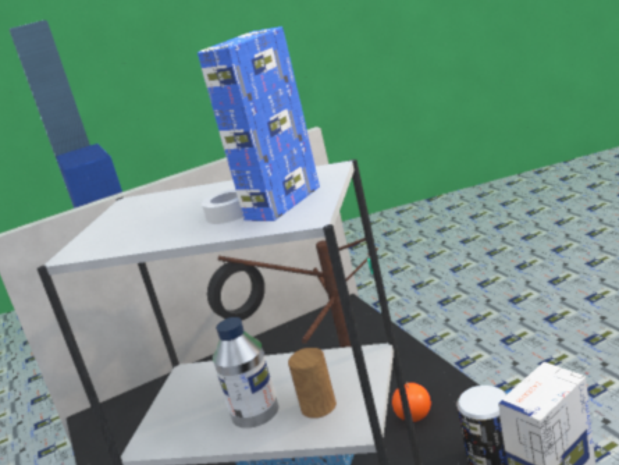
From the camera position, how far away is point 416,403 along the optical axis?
3.816ft

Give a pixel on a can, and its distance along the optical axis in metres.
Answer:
[483,430], 1.005 metres

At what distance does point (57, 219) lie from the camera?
134.1 cm

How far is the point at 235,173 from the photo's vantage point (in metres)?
0.710

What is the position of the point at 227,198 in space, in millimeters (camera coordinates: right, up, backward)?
(-89, 37, -773)

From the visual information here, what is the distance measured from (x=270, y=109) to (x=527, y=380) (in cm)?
51.8

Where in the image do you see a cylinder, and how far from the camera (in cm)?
(312, 383), 80.6 cm

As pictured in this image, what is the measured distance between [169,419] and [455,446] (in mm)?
468

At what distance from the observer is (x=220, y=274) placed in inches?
48.94

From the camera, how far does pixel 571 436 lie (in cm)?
93.0

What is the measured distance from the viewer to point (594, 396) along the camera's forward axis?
2.454 metres

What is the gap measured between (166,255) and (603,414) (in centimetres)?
207.0

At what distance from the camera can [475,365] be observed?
2.769 m

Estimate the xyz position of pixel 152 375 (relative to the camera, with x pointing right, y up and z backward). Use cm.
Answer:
(-32.6, -29.5, -150.3)

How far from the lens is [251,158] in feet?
2.264

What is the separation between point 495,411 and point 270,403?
0.346 metres
